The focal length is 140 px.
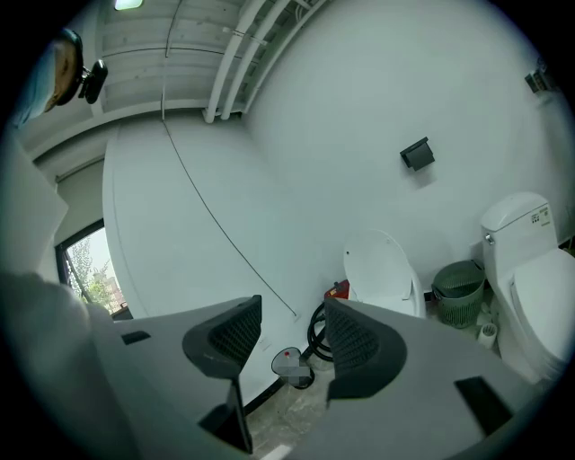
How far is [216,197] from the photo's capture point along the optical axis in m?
1.006

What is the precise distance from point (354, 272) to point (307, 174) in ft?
2.946

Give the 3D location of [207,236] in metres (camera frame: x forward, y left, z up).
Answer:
(0.883, 0.576, -0.045)

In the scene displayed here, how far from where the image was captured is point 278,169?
1.388 meters

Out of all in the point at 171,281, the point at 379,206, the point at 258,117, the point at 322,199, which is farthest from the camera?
the point at 258,117

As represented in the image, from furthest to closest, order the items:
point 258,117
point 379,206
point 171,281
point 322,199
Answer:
point 258,117 → point 322,199 → point 379,206 → point 171,281

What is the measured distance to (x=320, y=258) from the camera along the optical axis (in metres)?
1.420

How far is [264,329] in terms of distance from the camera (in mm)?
866

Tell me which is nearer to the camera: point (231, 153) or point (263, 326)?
point (263, 326)

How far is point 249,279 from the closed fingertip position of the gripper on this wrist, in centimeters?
93.8

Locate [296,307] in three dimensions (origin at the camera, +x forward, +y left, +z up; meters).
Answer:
(1.073, -0.068, -0.663)

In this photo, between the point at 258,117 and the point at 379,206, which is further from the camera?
the point at 258,117

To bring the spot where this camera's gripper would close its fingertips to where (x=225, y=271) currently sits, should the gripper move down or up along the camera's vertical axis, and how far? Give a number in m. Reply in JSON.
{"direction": "down", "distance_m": 0.234}

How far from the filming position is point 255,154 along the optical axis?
1.406m

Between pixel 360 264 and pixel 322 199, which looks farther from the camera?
pixel 322 199

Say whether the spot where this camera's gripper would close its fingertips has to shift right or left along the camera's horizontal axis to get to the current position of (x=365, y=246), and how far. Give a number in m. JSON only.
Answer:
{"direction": "right", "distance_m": 0.439}

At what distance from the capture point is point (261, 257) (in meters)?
1.062

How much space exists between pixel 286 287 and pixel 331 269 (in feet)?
1.871

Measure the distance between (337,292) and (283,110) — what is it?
1707 millimetres

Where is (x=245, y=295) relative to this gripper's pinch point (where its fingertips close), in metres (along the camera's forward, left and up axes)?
(0.785, 0.301, -0.408)

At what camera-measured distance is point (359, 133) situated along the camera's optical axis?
2.450 ft

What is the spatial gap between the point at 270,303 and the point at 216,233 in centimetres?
66.7

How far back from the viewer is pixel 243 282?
91.4 centimetres

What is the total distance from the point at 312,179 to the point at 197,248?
3.513 feet

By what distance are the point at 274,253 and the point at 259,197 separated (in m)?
0.545

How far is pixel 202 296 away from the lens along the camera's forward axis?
2.410ft

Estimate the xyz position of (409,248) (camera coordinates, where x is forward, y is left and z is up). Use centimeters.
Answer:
(78.0, -85.7, -12.8)
